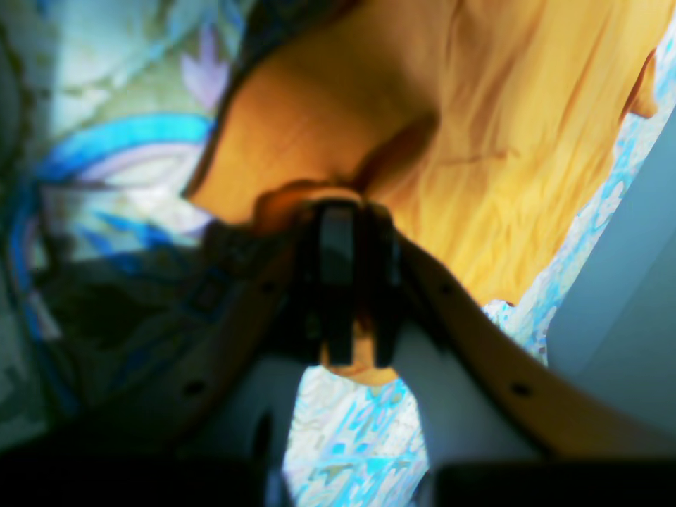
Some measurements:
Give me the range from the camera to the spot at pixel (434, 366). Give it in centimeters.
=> Roughly 7.6 centimetres from the viewpoint.
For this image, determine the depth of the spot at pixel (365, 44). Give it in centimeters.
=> It's 10.6 centimetres away.
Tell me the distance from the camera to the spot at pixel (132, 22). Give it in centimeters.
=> It's about 7.2 centimetres away.
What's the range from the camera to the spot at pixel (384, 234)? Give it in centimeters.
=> Looks like 9.4 centimetres.
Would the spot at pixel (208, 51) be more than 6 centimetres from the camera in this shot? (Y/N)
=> Y
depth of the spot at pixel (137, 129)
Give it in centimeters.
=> Close to 8.2 centimetres.
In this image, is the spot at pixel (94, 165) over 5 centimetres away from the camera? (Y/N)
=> Y
